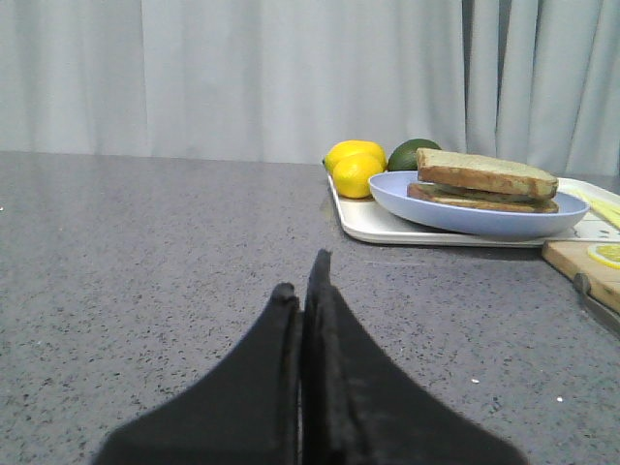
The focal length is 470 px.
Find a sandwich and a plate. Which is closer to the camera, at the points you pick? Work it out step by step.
Sandwich: at (461, 179), depth ~ 48.3 cm
Plate: at (530, 223), depth ~ 42.0 cm
Comparison: 42.0 < 48.3
Answer: plate
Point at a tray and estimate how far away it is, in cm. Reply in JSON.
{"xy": [371, 217], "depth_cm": 53.4}
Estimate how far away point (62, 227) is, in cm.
46.2
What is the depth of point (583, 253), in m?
0.415
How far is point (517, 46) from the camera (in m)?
0.750
